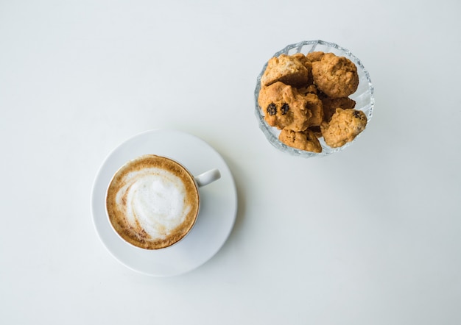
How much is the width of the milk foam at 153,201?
68 millimeters
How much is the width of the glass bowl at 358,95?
118 millimeters
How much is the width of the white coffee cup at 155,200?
89 millimeters
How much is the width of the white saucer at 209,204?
148 millimeters
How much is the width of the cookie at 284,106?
54 millimeters
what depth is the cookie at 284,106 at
515 millimeters
